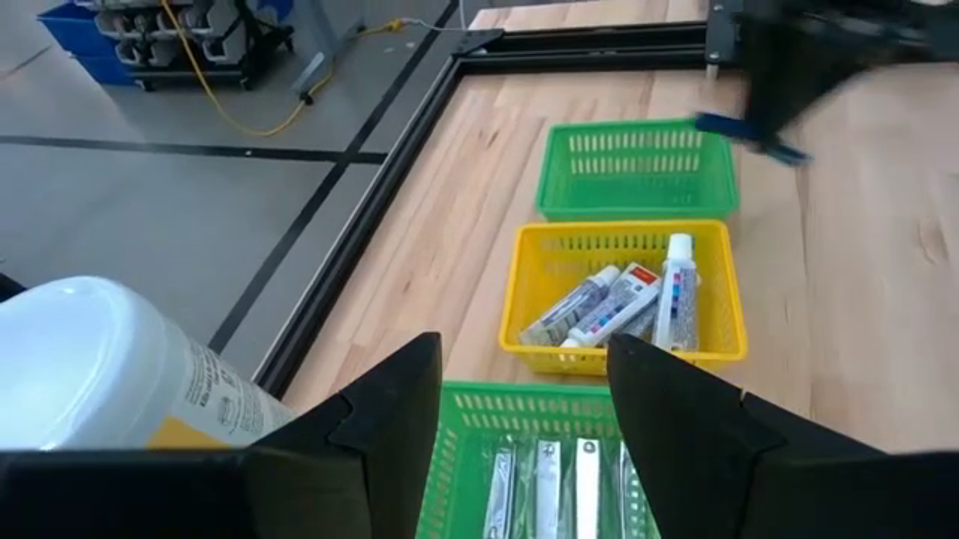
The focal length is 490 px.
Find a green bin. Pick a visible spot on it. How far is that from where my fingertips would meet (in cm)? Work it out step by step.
Where the fingertips would meet: at (528, 358), depth ≈ 11.0 cm
Green bin: at (627, 169), depth ≈ 46.5 cm
Ahead = object depth - fingertip depth = 46.5 - 11.0 = 35.5 cm
Right of the fingertips ≈ 12.7 cm
Down from the fingertips ≈ -11.9 cm
Distance = √(ahead² + right² + down²) = √(35.5² + 12.7² + (-11.9)²) = 39.5 cm
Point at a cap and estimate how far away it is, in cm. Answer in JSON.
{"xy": [681, 240], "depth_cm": 34.8}
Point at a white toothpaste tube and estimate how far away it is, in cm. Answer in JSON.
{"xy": [544, 334], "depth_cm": 35.4}
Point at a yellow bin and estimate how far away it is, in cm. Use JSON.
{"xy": [564, 252], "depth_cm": 39.3}
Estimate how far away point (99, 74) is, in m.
3.036
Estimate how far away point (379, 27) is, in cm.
282.6
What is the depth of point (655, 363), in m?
0.087
